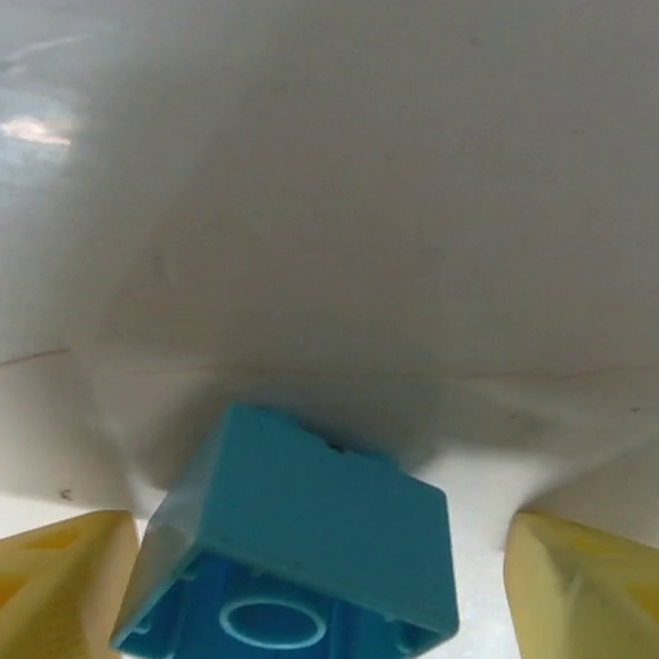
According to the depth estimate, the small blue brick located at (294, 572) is 62 millimeters from the camera.
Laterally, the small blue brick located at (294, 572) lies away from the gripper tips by 3 millimeters left.
